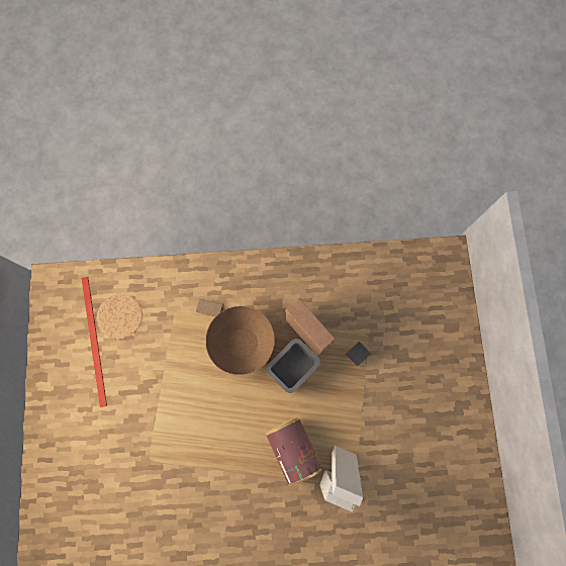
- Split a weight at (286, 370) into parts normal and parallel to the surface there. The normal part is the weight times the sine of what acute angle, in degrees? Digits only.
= 90
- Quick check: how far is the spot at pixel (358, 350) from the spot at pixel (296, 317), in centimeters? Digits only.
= 17.5
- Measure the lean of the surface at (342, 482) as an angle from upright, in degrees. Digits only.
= 13
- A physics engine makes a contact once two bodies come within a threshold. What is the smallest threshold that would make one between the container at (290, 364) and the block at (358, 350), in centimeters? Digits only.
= 6.0
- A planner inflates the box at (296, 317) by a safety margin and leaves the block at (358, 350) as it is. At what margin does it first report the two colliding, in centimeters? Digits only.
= 3.7
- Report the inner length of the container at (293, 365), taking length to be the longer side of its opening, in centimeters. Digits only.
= 7.8
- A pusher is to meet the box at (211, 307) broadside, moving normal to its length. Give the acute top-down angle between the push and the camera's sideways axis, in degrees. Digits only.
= 73
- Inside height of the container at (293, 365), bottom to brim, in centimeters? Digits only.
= 4.9
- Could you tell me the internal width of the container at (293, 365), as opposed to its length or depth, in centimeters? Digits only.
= 5.8
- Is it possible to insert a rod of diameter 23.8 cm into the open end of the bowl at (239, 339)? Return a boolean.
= false
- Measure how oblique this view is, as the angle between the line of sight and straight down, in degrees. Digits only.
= 13
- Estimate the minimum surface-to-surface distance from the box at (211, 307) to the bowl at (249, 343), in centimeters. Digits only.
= 2.3
